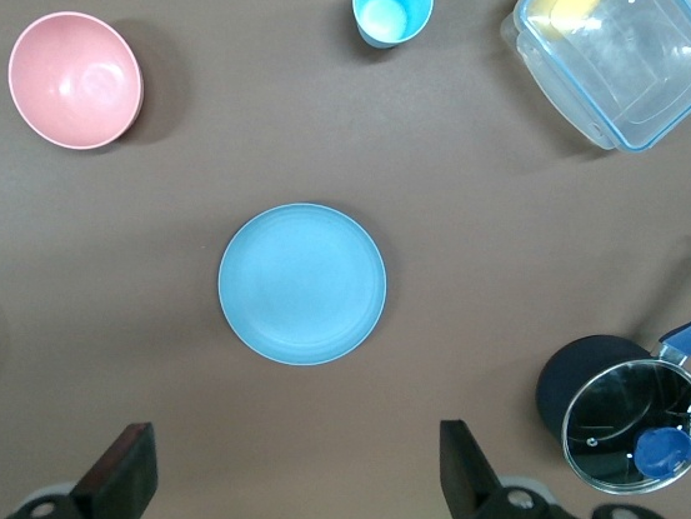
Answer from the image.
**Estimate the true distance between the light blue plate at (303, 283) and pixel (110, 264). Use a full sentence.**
Taking depth into account, the light blue plate at (303, 283) and pixel (110, 264) are 237 millimetres apart.

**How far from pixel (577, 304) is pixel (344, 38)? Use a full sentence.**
The segment joining pixel (344, 38) and pixel (577, 304) has a length of 427 millimetres.

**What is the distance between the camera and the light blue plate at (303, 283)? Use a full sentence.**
The light blue plate at (303, 283) sits 588 millimetres from the camera.

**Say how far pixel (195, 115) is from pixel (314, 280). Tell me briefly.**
The distance separating pixel (195, 115) and pixel (314, 280) is roughly 237 millimetres.

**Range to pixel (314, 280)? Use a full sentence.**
From where the picture was taken, pixel (314, 280) is about 588 millimetres away.

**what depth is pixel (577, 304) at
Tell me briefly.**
The photo places pixel (577, 304) at a depth of 611 millimetres.

